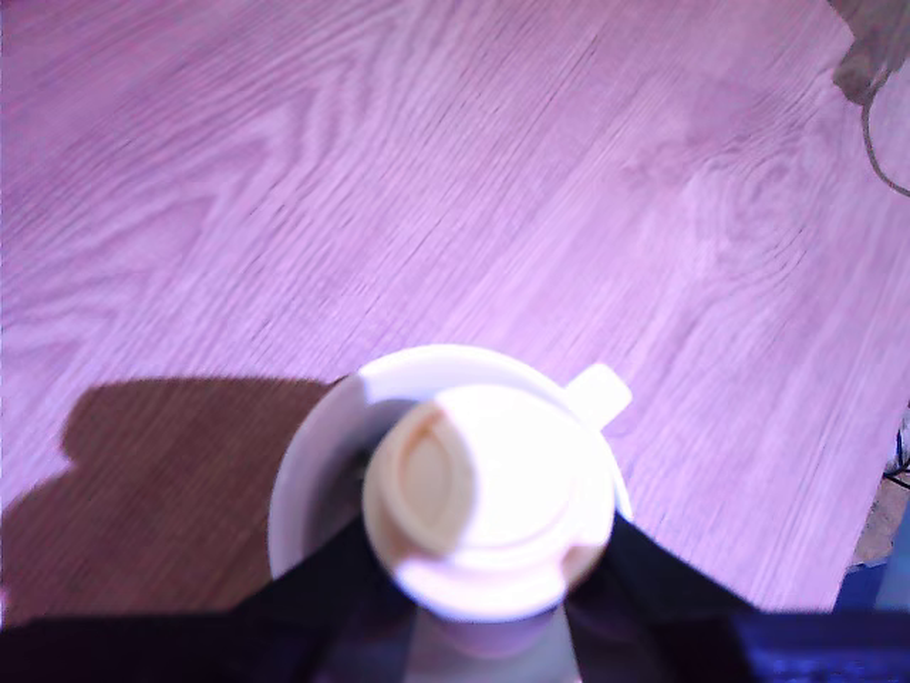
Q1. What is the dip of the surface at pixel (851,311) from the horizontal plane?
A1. 0 deg

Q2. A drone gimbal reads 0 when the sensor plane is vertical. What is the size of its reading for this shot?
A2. 65 deg

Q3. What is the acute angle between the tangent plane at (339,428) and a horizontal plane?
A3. 55 deg

